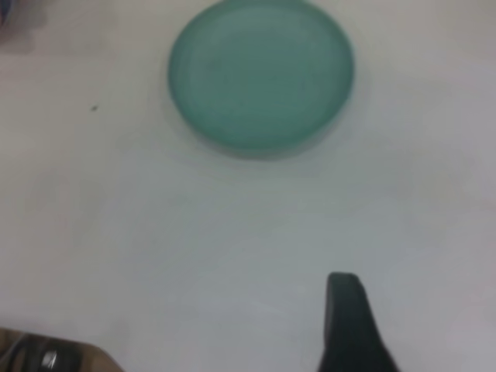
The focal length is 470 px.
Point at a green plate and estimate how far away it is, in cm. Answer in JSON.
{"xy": [260, 69], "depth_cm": 52.2}
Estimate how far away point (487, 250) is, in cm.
44.1
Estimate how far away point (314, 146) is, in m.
0.49
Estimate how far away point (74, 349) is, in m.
0.43
